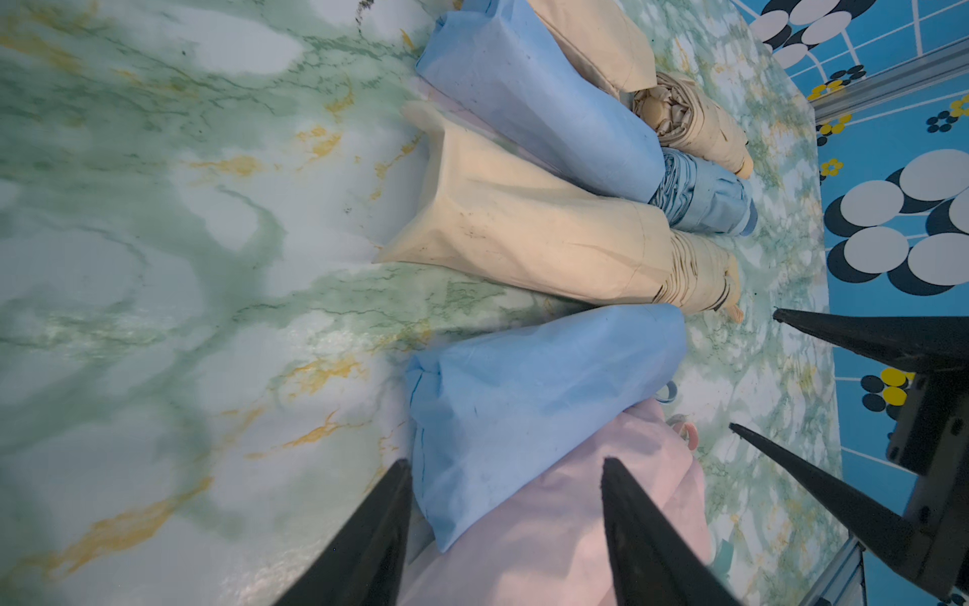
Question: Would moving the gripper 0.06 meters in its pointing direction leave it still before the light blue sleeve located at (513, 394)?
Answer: no

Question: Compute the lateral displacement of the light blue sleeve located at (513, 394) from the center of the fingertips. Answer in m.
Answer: right by 0.006 meters

